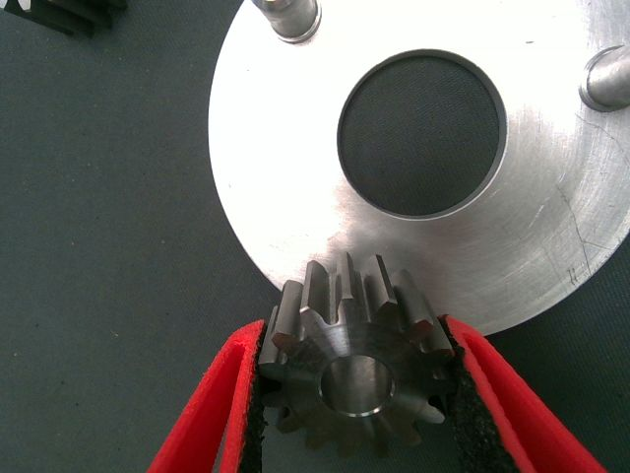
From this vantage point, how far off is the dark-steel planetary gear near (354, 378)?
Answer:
about 8.3 centimeters
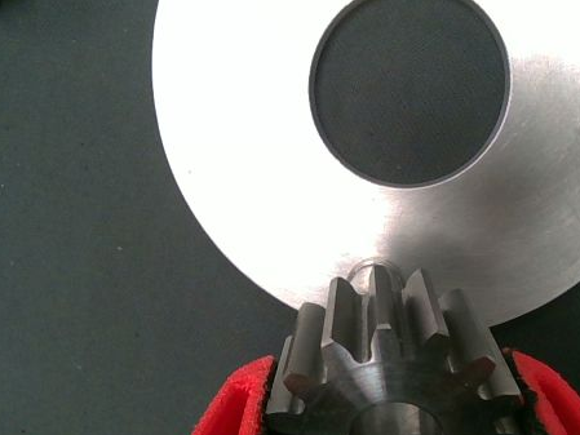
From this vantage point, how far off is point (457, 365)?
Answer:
about 7.3 centimeters
